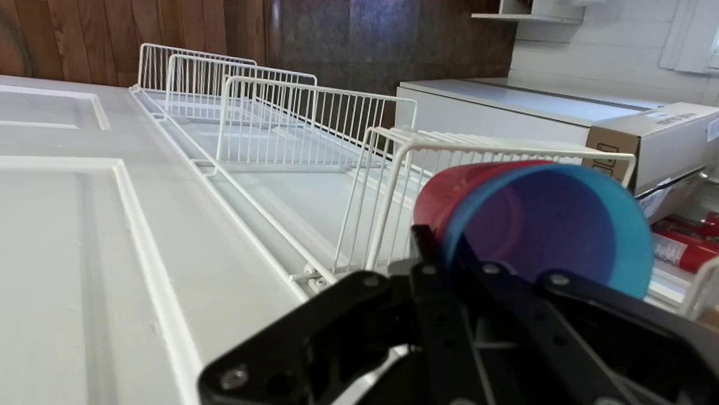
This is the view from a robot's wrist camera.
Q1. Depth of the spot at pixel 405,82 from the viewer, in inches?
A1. That's 63.1 in.

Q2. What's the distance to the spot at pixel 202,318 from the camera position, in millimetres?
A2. About 250 mm.

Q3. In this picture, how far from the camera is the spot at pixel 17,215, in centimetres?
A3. About 34.0 cm from the camera.

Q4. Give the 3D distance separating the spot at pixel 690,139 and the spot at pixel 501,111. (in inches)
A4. Somewhere around 18.8 in.

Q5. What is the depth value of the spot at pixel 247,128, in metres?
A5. About 0.841 m.

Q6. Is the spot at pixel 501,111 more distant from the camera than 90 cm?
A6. Yes.

